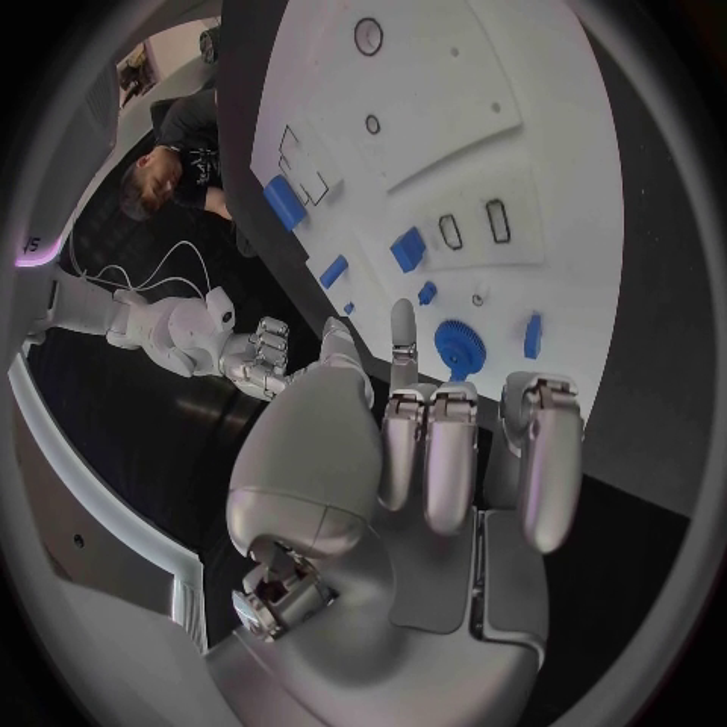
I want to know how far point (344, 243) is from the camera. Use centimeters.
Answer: 22.1
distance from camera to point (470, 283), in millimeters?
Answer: 157
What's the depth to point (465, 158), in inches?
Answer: 3.7
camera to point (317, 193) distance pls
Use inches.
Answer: 7.1
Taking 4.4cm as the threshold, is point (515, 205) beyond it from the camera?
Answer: yes
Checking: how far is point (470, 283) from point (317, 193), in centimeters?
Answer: 16.3
